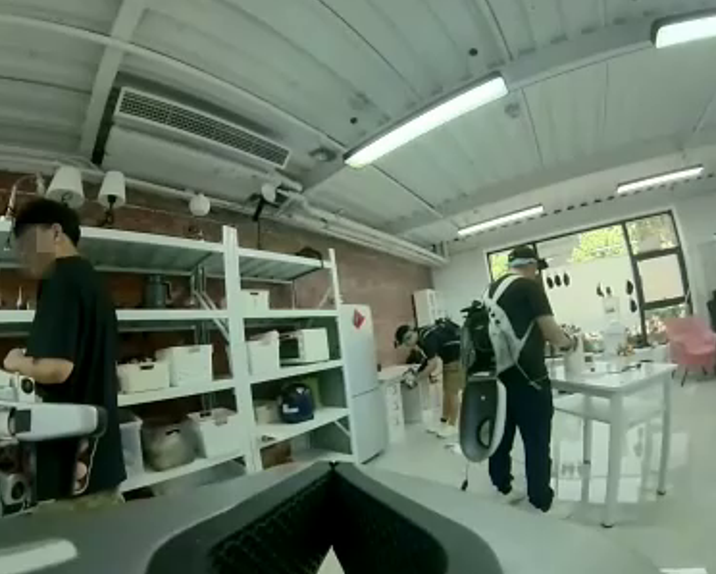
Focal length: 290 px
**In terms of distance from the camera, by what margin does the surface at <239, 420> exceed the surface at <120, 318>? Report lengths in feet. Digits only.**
1.2

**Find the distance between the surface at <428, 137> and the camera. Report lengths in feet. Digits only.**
8.7

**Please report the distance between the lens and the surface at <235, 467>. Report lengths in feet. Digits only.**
5.3

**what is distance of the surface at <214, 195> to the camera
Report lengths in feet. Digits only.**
8.2

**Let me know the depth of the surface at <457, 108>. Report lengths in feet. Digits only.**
5.7

